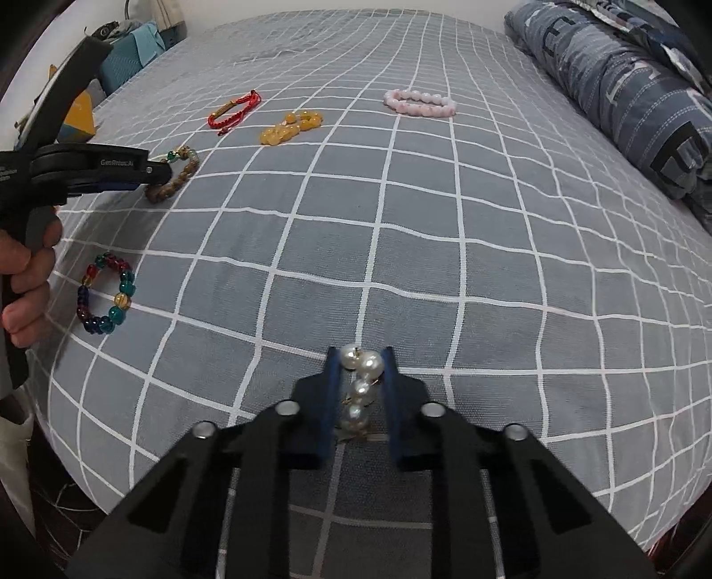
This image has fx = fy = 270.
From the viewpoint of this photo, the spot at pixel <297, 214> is 152 millimetres away.
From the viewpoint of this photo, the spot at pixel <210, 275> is 131 millimetres away.
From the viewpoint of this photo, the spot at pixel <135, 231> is 145 millimetres away.
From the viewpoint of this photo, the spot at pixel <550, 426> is 97 millimetres away.
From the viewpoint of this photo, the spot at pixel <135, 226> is 147 millimetres away.
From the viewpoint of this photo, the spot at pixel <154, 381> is 100 millimetres away.
